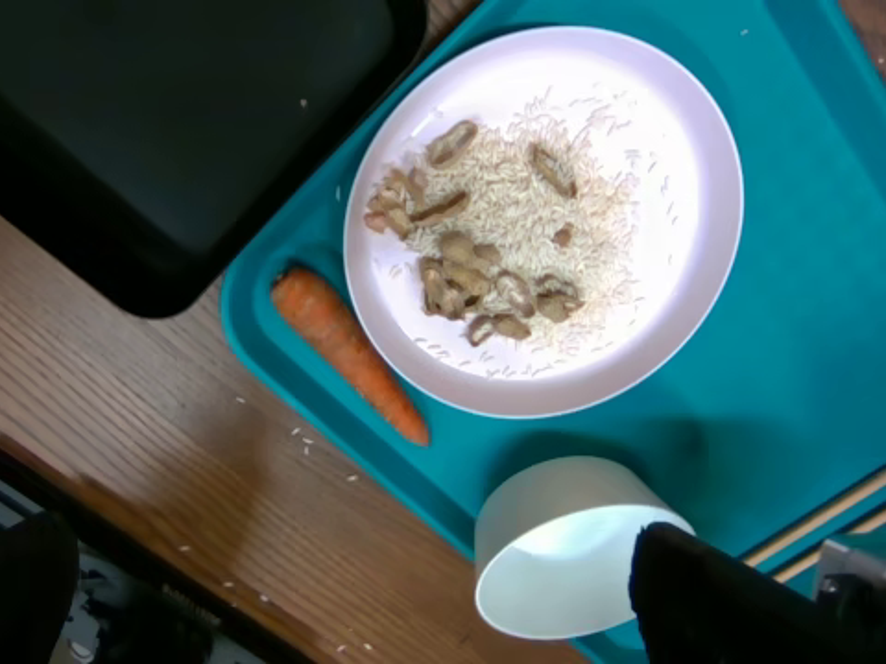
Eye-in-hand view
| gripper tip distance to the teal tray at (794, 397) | 348 millimeters |
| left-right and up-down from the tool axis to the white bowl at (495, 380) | right by 75 millimeters; down by 93 millimeters |
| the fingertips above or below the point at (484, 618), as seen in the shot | above |
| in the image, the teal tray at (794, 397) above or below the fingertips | above |
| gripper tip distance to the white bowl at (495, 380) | 240 millimeters |
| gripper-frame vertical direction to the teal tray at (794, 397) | down |
